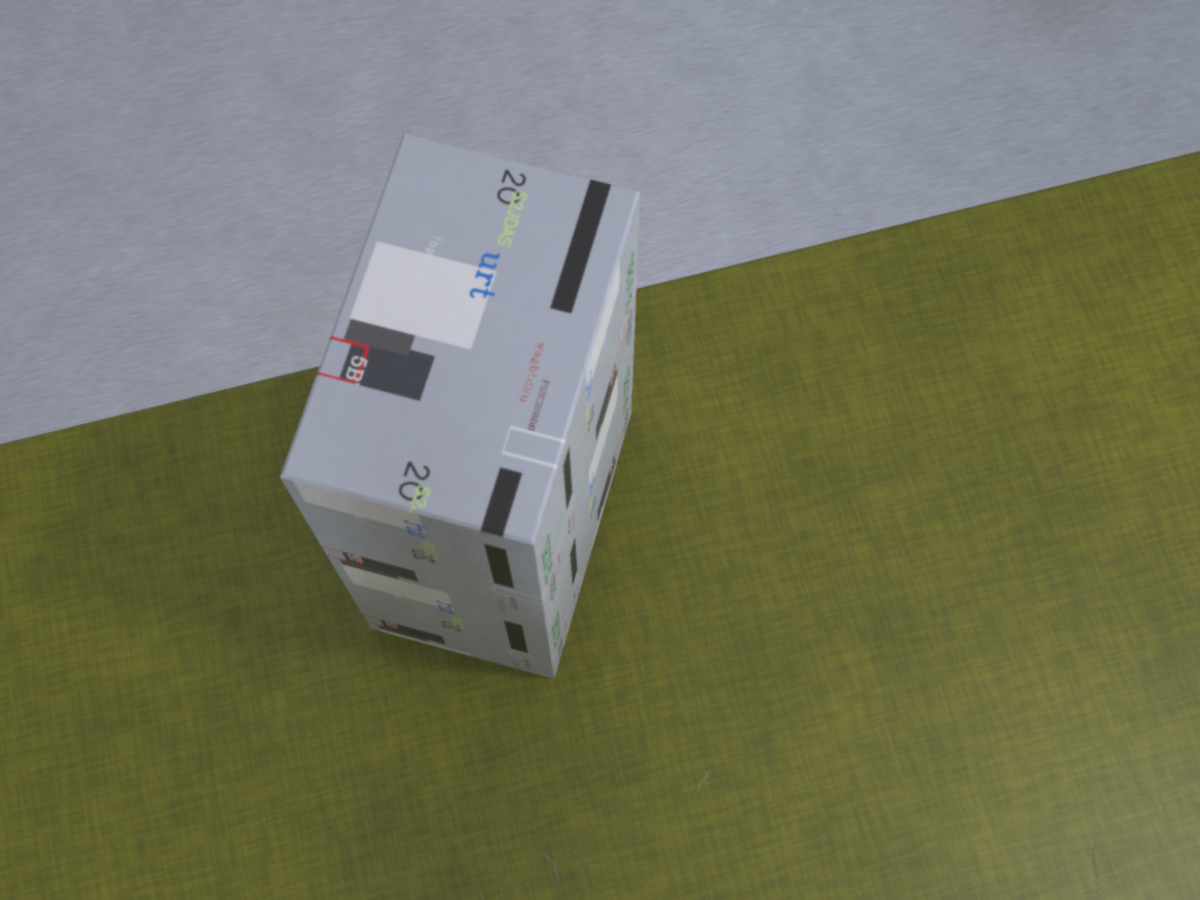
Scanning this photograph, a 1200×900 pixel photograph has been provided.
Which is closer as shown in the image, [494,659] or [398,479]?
[398,479]

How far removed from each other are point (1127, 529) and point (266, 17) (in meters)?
1.354

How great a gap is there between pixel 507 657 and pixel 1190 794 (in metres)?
0.213

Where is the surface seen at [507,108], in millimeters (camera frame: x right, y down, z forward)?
(-93, -343, 1658)

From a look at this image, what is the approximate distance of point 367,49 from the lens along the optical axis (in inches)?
66.18

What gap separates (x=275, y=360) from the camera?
157.0cm

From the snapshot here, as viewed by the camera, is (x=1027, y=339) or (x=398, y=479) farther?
(x=1027, y=339)

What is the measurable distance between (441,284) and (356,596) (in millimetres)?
126

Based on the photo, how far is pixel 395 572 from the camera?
0.435 m

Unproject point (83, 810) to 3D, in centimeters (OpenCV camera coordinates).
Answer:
(-15.8, 11.0, 50.4)

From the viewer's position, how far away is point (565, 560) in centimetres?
45.2

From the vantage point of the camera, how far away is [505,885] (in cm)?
49.6

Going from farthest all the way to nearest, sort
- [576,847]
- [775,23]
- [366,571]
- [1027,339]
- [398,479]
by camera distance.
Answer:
[775,23] → [1027,339] → [576,847] → [366,571] → [398,479]

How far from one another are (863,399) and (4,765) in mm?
296

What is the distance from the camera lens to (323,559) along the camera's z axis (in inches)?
20.85

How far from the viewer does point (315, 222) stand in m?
1.617

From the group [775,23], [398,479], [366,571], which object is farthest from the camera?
[775,23]

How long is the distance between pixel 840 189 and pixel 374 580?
124.7 centimetres

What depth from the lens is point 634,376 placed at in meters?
0.550

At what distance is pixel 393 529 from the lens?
39.2 cm

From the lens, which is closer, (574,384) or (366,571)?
(574,384)

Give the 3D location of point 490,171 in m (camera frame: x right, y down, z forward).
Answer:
(-0.027, -0.067, 0.400)

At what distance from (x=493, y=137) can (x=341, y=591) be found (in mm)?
1177
